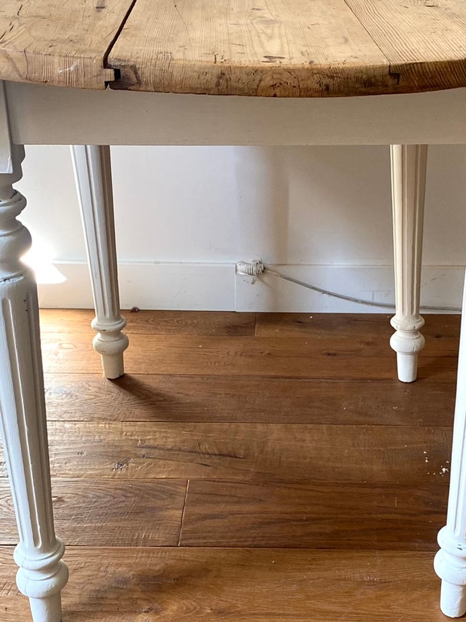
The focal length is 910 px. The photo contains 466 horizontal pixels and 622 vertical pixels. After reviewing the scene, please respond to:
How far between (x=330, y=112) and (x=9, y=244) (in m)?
0.36

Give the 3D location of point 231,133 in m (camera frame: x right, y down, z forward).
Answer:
(0.00, -0.17, 0.90)

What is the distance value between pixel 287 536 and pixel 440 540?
258 millimetres

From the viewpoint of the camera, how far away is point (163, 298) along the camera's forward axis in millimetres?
1961

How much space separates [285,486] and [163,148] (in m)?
0.79

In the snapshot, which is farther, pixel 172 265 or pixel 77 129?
pixel 172 265

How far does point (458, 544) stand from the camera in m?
1.10

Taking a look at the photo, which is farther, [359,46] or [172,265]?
[172,265]

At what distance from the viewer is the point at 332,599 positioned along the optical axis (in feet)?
3.86

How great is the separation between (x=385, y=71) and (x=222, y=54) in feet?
0.47

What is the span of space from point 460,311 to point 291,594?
3.24ft

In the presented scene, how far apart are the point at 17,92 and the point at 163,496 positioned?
712 millimetres

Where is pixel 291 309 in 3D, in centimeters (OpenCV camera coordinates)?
(13, 0, 195)

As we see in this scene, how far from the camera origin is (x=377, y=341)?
1.83 meters

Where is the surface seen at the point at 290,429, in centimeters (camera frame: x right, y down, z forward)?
(10, 20, 155)

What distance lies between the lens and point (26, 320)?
0.98 metres

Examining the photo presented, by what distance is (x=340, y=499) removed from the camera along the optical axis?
54.1 inches

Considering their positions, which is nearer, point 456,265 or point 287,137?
point 287,137

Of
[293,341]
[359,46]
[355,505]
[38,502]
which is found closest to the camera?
[359,46]

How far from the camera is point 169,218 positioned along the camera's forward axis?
6.21ft

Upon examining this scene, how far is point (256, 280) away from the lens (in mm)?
1924

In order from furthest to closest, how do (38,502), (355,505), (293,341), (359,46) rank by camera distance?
(293,341) → (355,505) → (38,502) → (359,46)

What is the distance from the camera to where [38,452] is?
41.4 inches
